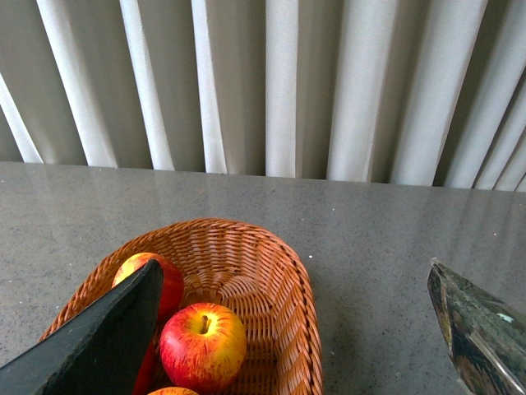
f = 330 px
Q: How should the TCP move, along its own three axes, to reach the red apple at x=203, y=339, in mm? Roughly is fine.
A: left: 55, down: 156 and forward: 94
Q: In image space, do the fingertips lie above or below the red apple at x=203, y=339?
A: Above
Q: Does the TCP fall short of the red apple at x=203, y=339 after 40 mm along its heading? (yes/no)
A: Yes
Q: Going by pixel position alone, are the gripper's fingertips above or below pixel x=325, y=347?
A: Above
